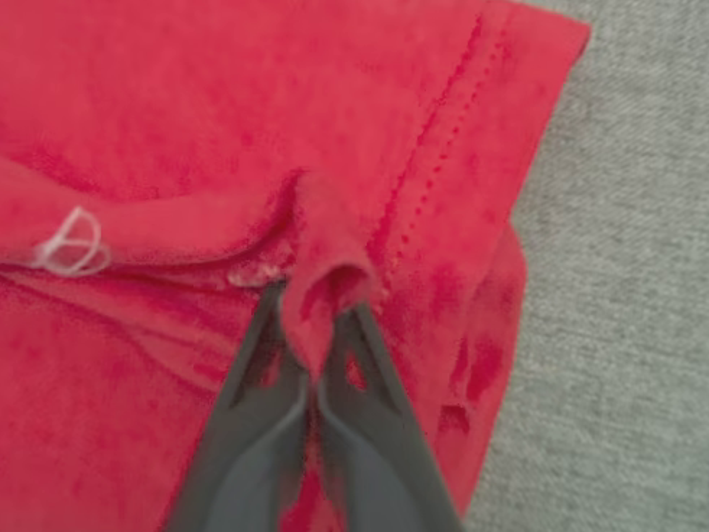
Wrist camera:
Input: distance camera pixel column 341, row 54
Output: 127 mm
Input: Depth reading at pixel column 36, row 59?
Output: 133 mm
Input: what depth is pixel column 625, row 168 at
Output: 128 mm
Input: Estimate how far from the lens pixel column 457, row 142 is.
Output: 119 mm
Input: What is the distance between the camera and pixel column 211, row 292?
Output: 116 mm
